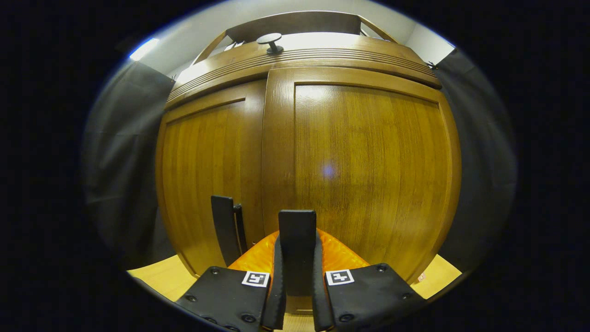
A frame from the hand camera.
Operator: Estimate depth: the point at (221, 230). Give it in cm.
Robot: 14.8 cm.
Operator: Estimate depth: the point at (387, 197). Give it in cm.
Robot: 14.1 cm.
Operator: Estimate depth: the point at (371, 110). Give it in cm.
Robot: 14.2 cm.
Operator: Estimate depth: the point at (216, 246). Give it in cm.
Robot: 19.6 cm.
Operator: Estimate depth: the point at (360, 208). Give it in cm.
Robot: 14.7 cm.
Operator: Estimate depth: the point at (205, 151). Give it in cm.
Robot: 19.4 cm.
